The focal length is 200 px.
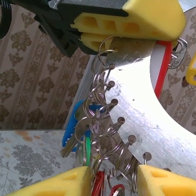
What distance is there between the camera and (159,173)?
7.9 cm

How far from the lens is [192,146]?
0.093 meters

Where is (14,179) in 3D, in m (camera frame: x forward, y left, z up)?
(0.504, 0.201, -0.197)

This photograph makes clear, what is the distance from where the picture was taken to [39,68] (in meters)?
0.767

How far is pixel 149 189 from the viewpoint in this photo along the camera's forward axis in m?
0.067

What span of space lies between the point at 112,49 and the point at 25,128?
2.590 feet

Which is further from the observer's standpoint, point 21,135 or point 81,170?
point 21,135

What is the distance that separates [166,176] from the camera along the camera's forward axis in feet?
0.247

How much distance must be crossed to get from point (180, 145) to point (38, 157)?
1.936ft

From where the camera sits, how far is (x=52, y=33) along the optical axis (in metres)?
0.144

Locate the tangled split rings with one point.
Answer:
(100, 102)

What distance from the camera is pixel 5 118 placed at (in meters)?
0.769

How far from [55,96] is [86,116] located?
0.764 meters

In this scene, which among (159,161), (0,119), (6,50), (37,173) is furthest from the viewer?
(0,119)

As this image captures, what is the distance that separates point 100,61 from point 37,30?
0.645 m

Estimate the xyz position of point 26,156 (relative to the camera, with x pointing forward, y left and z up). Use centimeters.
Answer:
(60.7, 20.7, -16.9)

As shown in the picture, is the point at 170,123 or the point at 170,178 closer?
the point at 170,178

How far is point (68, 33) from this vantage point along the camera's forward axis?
5.58 inches
